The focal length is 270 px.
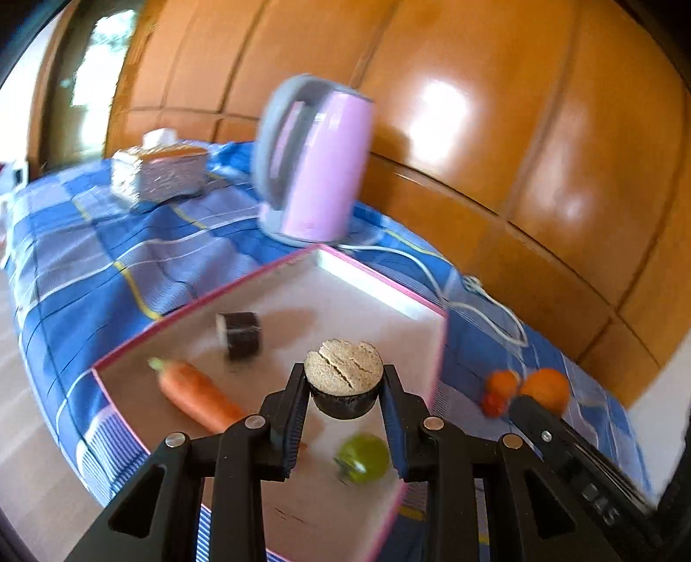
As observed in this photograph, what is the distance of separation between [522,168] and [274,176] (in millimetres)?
453

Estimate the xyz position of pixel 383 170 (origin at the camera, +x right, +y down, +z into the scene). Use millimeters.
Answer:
(79, -231, 522)

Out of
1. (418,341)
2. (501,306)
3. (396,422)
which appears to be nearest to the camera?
(396,422)

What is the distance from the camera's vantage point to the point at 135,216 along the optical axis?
12.65 inches

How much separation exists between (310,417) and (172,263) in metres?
0.229

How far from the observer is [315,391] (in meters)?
0.100

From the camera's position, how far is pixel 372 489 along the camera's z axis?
134 millimetres

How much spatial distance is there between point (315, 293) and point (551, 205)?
48.7 cm

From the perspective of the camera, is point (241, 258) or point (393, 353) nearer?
point (393, 353)

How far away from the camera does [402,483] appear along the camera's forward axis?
0.389 ft

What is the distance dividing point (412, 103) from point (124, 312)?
57.3 cm

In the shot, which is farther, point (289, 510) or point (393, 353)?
point (393, 353)

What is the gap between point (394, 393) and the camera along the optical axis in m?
0.091

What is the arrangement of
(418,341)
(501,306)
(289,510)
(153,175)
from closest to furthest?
(289,510) < (418,341) < (153,175) < (501,306)

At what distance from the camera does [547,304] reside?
46.7 centimetres

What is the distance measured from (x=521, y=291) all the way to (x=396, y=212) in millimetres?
321

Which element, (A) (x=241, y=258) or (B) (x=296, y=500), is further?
(A) (x=241, y=258)

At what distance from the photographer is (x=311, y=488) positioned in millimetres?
124

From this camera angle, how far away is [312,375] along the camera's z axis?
10.3 centimetres

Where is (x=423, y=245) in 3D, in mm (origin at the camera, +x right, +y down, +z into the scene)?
(158, -73, 529)

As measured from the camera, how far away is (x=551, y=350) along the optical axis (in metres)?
0.428

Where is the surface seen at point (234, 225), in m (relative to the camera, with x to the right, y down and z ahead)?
(-0.173, -0.089, 0.387)

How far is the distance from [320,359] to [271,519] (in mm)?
102
